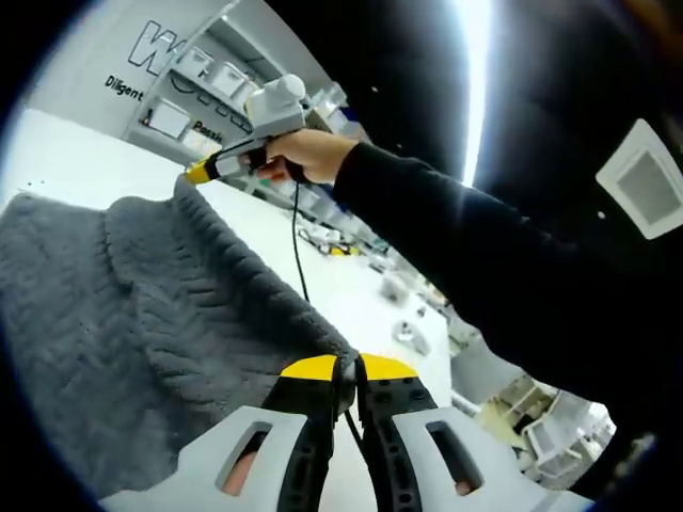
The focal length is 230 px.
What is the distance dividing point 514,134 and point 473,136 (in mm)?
625

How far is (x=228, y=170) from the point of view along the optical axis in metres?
0.251

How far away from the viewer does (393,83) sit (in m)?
2.483

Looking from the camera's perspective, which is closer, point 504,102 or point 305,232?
point 305,232

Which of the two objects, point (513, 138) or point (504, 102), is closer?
point (504, 102)

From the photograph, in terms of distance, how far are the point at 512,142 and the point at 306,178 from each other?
3.078 meters

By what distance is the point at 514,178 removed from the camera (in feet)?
8.520

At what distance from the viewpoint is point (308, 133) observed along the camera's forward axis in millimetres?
256

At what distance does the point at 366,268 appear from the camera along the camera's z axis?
1.315 m

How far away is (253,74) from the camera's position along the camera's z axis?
1906mm

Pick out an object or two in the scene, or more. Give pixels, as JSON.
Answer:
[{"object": "white table", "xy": [64, 160]}, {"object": "black sleeve", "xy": [481, 256]}, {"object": "grey knitted towel", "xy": [140, 319]}]

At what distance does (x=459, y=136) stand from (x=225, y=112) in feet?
10.727

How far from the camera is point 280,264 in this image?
0.530 meters

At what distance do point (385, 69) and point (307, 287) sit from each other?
3.169 meters

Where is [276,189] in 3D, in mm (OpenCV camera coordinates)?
(-1005, -959, 3105)

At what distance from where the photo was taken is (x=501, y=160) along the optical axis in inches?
98.90

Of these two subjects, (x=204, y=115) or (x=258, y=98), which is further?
(x=204, y=115)

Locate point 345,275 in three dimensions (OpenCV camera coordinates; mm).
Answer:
(-2, 76, 837)
